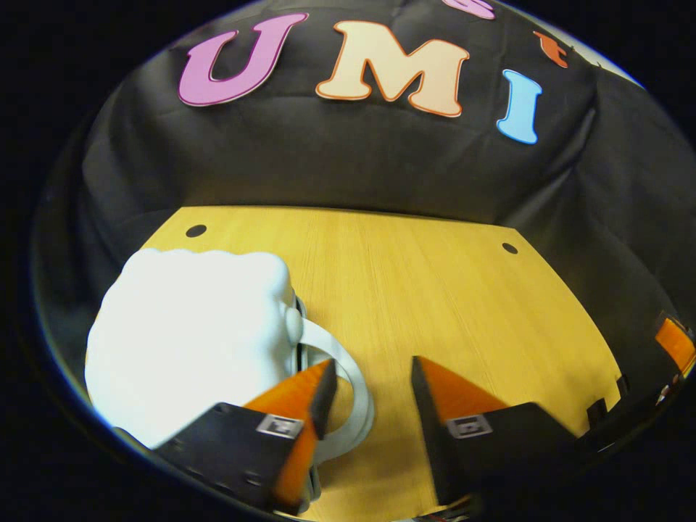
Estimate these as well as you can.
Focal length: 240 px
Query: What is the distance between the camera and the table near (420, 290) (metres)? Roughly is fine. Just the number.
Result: 0.40
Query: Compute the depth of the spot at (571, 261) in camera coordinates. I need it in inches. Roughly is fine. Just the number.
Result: 25
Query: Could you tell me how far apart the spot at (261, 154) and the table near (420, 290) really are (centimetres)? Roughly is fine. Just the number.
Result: 49
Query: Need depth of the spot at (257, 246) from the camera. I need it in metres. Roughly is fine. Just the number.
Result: 0.47
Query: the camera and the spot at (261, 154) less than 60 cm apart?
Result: Yes
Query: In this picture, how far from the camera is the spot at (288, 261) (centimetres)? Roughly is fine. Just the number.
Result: 44
